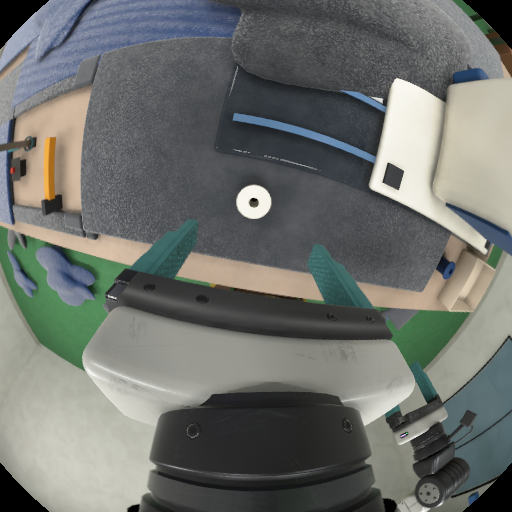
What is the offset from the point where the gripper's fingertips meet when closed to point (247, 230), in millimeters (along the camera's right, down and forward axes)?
(-19, -47, 268)

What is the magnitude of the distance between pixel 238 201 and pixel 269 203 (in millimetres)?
59

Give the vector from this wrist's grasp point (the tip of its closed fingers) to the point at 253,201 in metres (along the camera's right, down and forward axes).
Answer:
(-0.005, -0.107, 0.238)

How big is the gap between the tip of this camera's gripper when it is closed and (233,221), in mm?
271

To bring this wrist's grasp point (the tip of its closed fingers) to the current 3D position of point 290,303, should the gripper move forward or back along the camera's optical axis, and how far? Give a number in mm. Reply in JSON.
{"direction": "back", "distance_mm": 109}

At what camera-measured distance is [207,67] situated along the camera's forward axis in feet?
0.916

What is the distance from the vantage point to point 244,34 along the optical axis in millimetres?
217

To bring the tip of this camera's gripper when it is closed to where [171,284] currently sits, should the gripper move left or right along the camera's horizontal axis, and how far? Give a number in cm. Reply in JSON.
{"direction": "left", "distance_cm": 3.2}

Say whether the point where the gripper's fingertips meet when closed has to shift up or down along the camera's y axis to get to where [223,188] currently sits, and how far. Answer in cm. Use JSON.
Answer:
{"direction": "up", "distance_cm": 13.4}

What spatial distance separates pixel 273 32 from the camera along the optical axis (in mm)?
210

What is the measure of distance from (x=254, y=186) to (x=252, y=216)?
0.194 ft

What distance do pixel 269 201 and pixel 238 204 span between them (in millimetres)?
60

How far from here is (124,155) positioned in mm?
359

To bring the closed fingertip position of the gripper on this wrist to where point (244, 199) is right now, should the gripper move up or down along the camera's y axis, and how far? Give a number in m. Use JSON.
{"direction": "up", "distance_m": 0.095}

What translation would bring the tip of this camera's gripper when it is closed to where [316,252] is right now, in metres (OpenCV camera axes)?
(0.056, 0.009, -0.009)

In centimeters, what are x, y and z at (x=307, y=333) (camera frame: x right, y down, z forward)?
(1.8, 2.6, 6.2)

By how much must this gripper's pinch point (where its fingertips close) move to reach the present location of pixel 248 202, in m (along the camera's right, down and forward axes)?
(-0.014, -0.089, 0.180)

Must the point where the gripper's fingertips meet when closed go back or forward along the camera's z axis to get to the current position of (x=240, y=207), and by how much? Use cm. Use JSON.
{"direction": "forward", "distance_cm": 18.8}

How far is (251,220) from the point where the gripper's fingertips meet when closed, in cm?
26.6

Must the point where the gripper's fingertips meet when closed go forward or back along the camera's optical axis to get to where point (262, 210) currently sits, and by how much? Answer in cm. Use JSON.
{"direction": "forward", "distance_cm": 19.0}
